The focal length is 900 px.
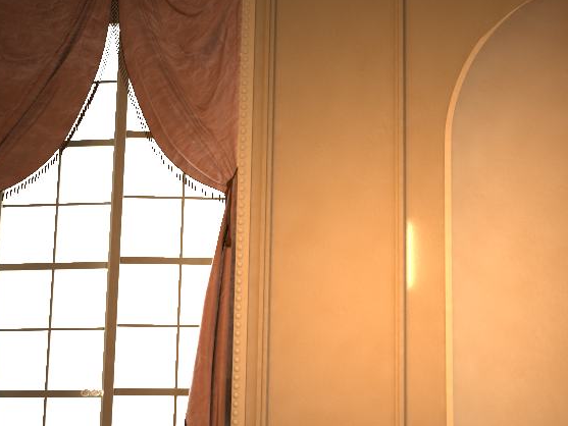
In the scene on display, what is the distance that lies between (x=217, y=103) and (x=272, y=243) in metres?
0.74

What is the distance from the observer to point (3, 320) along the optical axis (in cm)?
455

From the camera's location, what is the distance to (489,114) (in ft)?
12.4

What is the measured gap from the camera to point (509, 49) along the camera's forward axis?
3.71 meters

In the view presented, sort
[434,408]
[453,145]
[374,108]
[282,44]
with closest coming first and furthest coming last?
[434,408] < [453,145] < [374,108] < [282,44]

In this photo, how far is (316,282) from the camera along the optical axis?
3.89 metres

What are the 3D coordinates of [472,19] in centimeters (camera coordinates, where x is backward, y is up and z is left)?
(-371, 78, -77)

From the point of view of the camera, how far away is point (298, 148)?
4.10 meters

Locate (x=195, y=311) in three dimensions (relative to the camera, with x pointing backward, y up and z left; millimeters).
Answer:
(-4314, -466, 416)

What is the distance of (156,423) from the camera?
419 centimetres

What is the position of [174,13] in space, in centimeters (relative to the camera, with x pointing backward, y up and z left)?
(-456, 95, 51)

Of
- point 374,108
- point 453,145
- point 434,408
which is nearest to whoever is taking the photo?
point 434,408

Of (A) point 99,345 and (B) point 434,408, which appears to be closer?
(B) point 434,408

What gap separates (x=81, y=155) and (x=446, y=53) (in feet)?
6.39

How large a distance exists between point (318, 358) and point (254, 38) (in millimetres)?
1544

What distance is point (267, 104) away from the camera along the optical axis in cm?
420

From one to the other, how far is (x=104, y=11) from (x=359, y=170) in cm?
159

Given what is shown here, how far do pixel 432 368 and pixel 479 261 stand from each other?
0.49 meters

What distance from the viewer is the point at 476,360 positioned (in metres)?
3.51

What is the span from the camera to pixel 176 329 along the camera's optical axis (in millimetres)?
4291

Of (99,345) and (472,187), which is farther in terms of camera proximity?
(99,345)

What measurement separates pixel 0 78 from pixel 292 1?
4.77ft

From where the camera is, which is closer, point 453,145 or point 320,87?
point 453,145
